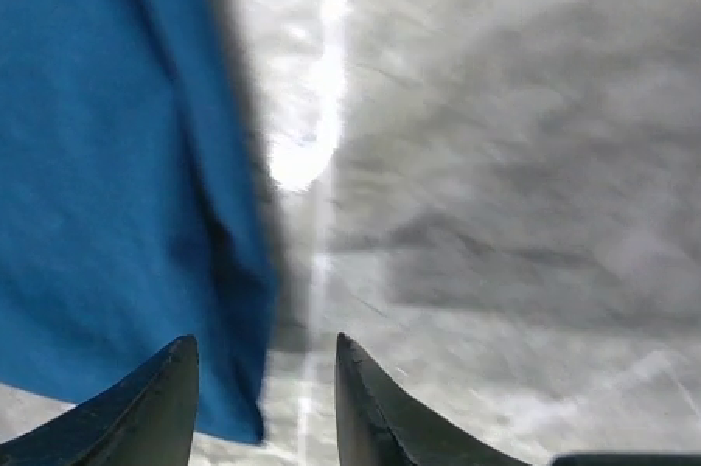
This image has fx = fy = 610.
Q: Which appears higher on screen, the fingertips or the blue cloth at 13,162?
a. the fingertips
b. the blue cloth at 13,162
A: b
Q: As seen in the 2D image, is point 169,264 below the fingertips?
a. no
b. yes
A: a
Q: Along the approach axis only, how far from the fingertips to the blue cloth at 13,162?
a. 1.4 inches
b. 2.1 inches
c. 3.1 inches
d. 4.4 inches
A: b
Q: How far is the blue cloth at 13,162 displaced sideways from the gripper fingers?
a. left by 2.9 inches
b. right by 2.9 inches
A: a
